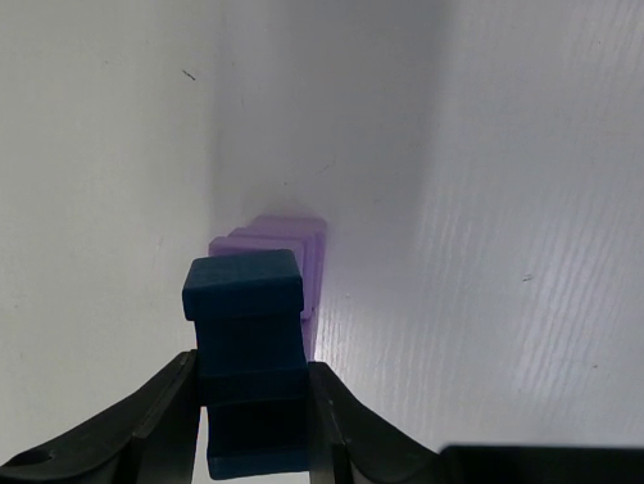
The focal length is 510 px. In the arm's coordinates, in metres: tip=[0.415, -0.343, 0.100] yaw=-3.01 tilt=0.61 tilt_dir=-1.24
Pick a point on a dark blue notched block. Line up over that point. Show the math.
Dark blue notched block: at (252, 283)
Where the gripper would land: (252, 369)
Gap right in the image ≈ 0.004 m
Gap up in the image ≈ 0.029 m
Image right, in the arm's axes = (cos(yaw), sin(yaw)) = (cos(-3.01), sin(-3.01)) = (-0.991, -0.131)
Image up, in the arm's axes = (-sin(yaw), cos(yaw)) = (0.131, -0.991)
Move = gap right × image right + gap up × image up = 0.004 × (-0.991, -0.131) + 0.029 × (0.131, -0.991) = (0.000, -0.029) m
New position = tip + move = (0.415, -0.343) + (0.000, -0.029) = (0.415, -0.372) m
Distance to move = √(0.000² + (-0.029)²) = 0.029 m
Lined up to begin with (within 0.02 m)? 0.029 ≥ 0.02, so no
